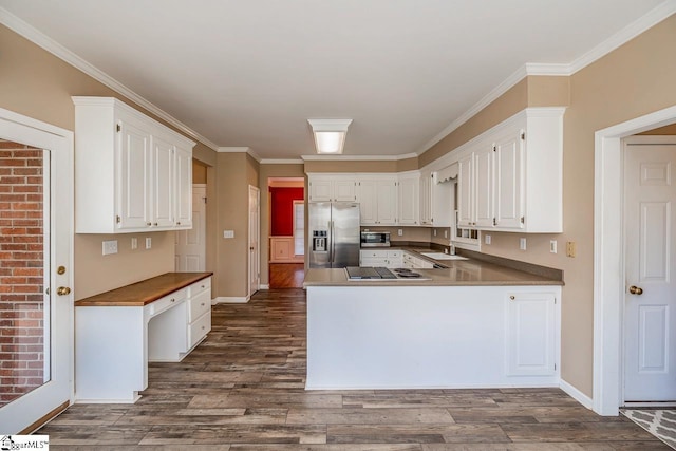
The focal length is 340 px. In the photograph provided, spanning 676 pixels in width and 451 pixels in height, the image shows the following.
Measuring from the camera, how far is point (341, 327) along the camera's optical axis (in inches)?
113

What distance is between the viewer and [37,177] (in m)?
2.32

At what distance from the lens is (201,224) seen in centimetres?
571

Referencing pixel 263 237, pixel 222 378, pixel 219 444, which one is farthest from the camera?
pixel 263 237

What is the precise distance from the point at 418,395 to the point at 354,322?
773 mm

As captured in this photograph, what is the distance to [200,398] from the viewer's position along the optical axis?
8.85ft

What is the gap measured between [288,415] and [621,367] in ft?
8.24

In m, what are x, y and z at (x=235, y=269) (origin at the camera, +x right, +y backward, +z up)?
(-1.79, -5.84, -0.77)

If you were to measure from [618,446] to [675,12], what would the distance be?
2603 mm

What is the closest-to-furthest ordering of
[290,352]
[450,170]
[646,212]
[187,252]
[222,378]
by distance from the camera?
[646,212] → [222,378] → [290,352] → [450,170] → [187,252]

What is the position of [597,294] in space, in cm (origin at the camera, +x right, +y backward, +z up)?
(187, -243, -50)

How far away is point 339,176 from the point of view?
6223 millimetres

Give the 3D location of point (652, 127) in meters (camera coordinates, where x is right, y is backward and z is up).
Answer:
(1.94, -2.08, 0.61)

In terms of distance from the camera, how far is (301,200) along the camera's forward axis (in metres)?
11.1

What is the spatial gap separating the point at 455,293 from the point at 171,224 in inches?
113

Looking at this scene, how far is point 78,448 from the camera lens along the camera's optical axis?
210cm

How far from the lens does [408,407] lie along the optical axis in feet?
8.43

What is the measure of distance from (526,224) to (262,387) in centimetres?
260

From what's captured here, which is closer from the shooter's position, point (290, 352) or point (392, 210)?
point (290, 352)

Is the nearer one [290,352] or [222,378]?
[222,378]

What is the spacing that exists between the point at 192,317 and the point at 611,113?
13.1 ft

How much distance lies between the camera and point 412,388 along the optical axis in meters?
2.85

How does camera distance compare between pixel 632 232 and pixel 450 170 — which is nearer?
pixel 632 232
